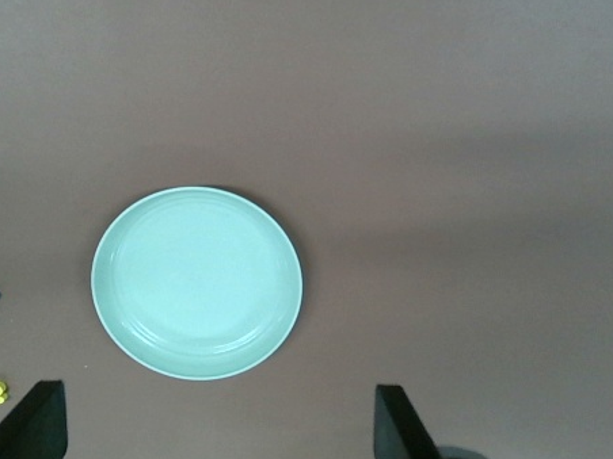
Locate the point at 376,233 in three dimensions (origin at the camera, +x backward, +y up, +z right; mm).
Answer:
(-509, -4, 65)

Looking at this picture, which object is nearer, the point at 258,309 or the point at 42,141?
the point at 42,141

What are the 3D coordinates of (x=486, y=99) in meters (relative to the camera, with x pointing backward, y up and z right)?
(-0.475, 0.116, 0.158)

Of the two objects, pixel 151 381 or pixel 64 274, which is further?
pixel 151 381

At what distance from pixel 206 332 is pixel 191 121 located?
0.21 metres

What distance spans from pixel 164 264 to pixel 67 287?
10.4 cm

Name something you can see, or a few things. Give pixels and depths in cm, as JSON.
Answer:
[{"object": "green plate", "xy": [195, 283], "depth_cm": 51.0}]

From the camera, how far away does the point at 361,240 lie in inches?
20.08

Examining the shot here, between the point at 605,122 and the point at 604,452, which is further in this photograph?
the point at 604,452

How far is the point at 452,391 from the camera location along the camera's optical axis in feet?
1.87

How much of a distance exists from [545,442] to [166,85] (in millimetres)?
542

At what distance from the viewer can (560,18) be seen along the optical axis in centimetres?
45.7

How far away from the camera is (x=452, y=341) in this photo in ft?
1.81

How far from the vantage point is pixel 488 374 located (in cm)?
56.7

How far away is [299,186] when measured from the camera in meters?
0.49

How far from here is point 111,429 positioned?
0.56 metres

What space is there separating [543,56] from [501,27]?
4.6 centimetres

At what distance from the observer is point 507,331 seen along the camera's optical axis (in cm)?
55.2
